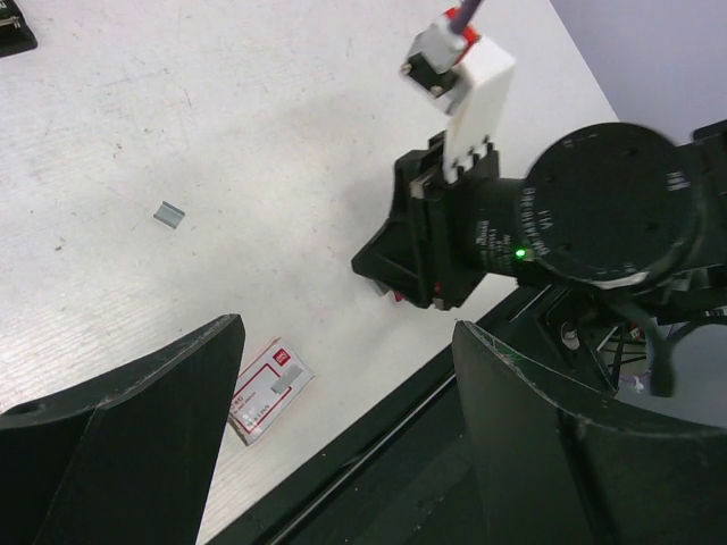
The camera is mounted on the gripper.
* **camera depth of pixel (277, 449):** 318 millimeters
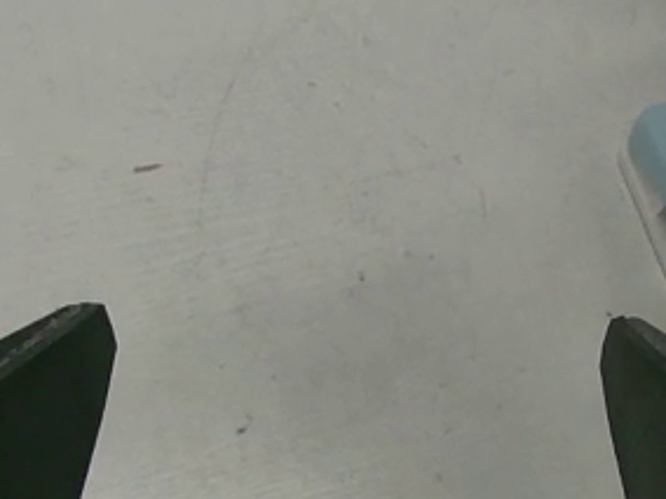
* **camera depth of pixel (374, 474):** 377 millimeters
